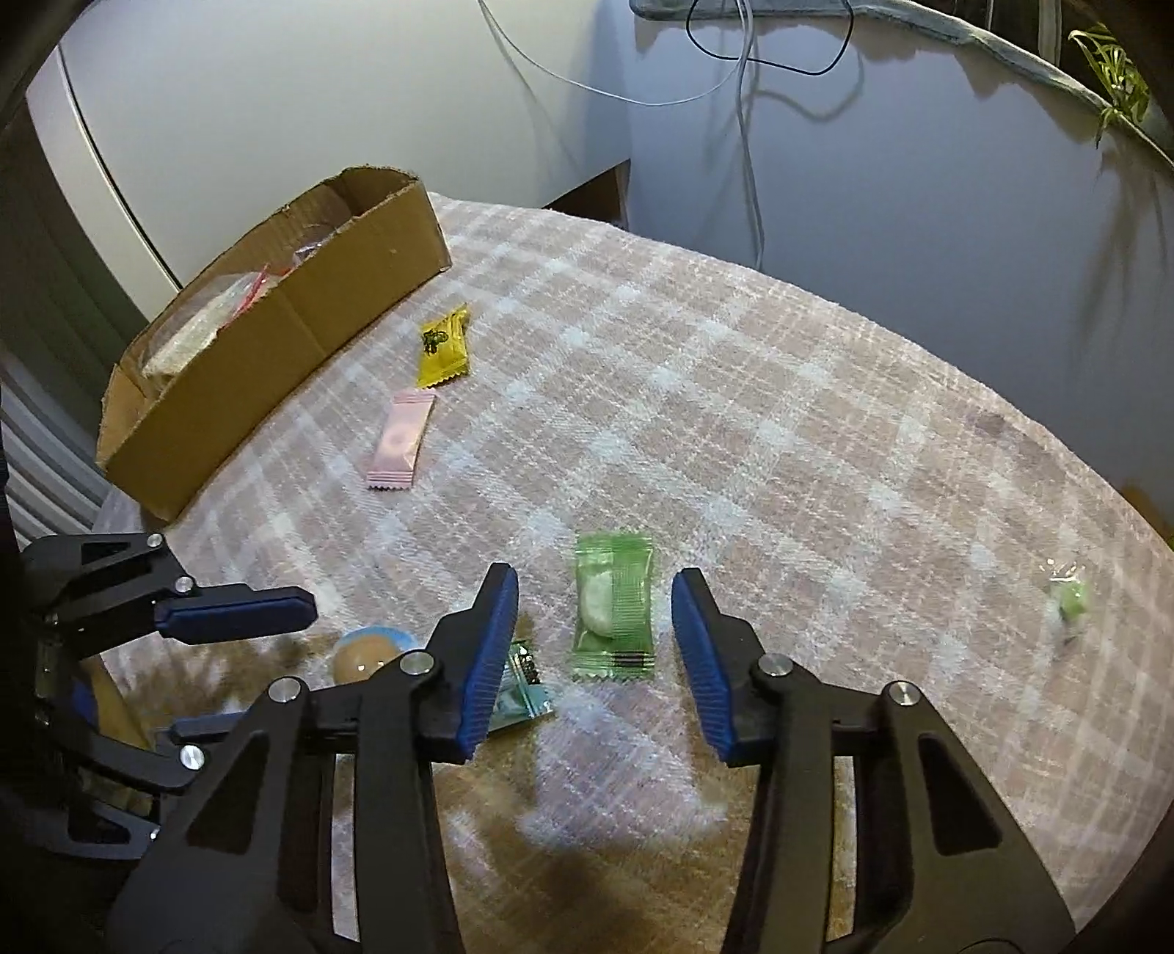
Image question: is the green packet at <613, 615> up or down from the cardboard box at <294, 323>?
down
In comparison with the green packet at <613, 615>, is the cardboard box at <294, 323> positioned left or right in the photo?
left
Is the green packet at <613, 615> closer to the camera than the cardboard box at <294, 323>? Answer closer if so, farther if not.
closer
